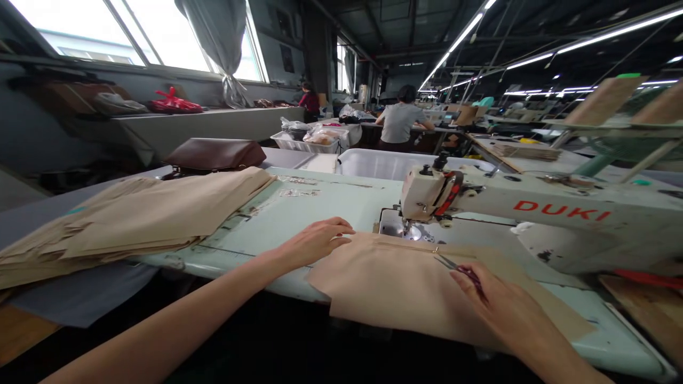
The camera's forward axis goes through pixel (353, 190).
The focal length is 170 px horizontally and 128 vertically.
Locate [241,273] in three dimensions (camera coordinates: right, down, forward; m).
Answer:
(-0.138, 0.136, 0.204)

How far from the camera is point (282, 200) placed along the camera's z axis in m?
0.50

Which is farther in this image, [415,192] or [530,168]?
[530,168]

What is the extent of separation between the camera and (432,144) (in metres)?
2.30

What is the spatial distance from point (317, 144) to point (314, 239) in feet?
4.42

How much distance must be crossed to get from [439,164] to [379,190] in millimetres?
314

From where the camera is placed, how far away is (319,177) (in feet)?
2.14

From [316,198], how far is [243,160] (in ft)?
1.47

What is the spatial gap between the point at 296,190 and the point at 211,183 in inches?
9.44

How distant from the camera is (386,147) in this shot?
1.82 metres

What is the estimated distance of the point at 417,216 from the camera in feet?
1.03

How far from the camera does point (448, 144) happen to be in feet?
11.03

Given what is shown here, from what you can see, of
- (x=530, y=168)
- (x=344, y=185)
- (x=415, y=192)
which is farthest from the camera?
(x=530, y=168)

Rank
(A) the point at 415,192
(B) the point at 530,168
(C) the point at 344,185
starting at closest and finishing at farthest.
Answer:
(A) the point at 415,192 → (C) the point at 344,185 → (B) the point at 530,168

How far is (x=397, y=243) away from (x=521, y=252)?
0.904ft

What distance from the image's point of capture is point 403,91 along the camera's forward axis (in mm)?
1505

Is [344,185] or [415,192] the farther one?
[344,185]

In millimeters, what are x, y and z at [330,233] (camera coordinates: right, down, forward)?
(-36, 88, 257)

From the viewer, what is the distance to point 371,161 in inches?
51.81

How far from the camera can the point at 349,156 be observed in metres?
1.22

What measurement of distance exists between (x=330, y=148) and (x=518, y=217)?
143.1 centimetres

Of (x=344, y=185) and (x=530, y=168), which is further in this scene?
(x=530, y=168)

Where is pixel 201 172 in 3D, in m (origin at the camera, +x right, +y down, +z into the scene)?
(-0.638, -0.104, 0.690)
